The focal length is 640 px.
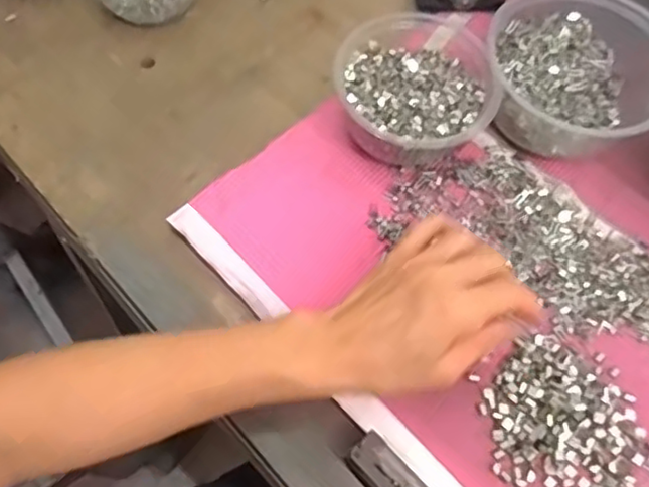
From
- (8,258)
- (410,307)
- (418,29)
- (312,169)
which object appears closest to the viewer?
(410,307)

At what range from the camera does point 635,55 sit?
52.9cm

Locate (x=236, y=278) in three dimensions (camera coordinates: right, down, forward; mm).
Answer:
(-63, 24, 448)

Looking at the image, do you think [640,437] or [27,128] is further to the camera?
[27,128]

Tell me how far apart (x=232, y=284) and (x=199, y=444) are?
0.710m

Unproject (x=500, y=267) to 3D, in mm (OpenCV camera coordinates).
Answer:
(101, 13, 392)

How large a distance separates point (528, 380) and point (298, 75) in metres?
0.294

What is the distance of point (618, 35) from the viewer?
53.1 centimetres

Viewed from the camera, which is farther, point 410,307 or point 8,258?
point 8,258

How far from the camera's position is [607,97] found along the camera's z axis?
52.6 centimetres

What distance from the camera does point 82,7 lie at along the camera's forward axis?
546mm

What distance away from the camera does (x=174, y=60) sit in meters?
0.534

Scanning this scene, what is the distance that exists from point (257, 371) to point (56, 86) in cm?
31.3

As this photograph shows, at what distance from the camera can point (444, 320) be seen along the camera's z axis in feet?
1.182

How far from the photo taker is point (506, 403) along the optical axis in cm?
42.8

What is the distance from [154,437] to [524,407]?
232mm

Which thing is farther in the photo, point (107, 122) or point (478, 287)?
point (107, 122)

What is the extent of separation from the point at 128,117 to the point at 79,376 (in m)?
0.243

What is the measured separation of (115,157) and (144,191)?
3.8 cm

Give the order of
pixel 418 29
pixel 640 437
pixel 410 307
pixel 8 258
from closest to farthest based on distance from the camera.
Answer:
pixel 410 307
pixel 640 437
pixel 418 29
pixel 8 258

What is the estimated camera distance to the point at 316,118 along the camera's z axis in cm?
50.8

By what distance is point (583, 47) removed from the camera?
518mm

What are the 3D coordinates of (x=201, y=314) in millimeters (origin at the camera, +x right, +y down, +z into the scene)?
(-86, 49, 439)
